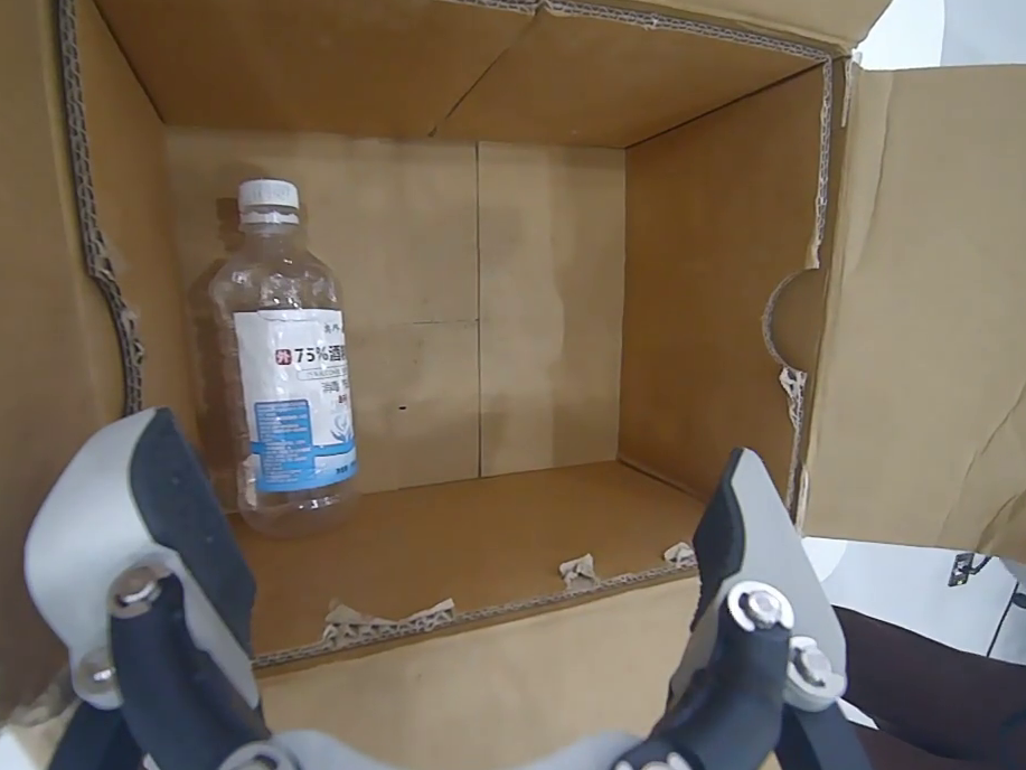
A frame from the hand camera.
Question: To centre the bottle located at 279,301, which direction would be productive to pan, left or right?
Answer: Left.

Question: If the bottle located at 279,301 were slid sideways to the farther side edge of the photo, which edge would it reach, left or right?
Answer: Right.

